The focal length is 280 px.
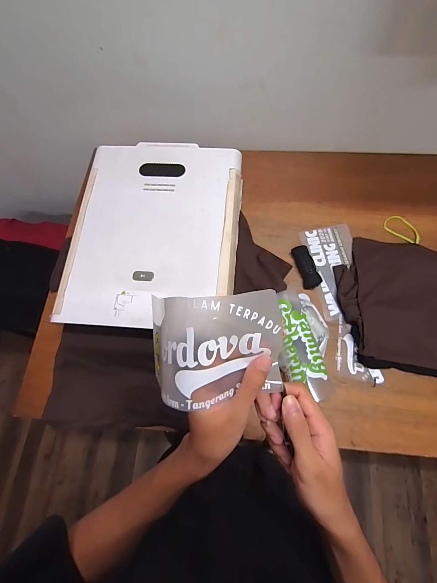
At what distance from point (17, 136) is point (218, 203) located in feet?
4.532

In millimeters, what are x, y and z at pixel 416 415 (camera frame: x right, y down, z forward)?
(483, 304, 696)

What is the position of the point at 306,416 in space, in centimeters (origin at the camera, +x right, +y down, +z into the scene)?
(8.6, 12.2, 27.7)

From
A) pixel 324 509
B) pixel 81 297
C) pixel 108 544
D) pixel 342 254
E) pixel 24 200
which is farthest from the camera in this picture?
pixel 24 200

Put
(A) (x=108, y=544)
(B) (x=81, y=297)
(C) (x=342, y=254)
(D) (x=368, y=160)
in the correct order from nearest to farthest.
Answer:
1. (A) (x=108, y=544)
2. (B) (x=81, y=297)
3. (C) (x=342, y=254)
4. (D) (x=368, y=160)

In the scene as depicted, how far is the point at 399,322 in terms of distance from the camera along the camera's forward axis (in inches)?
29.05

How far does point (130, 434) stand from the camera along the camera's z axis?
1.428m

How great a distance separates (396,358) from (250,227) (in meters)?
0.530

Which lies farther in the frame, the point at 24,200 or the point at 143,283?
the point at 24,200

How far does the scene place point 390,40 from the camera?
798mm

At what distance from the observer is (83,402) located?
2.434 feet

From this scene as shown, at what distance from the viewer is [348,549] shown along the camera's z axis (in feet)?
0.862

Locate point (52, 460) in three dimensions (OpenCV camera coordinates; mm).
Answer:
(-811, 826, 1389)

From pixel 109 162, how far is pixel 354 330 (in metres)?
0.793

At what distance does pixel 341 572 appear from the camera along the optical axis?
0.908 feet

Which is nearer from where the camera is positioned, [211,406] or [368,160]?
[211,406]

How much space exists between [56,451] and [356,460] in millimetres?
1453

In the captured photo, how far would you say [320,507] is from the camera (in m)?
0.257

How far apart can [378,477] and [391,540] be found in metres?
0.238

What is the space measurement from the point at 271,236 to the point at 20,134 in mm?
1454

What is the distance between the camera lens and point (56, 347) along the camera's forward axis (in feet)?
2.391

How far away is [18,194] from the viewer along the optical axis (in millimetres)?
1584

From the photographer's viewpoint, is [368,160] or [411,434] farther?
[368,160]
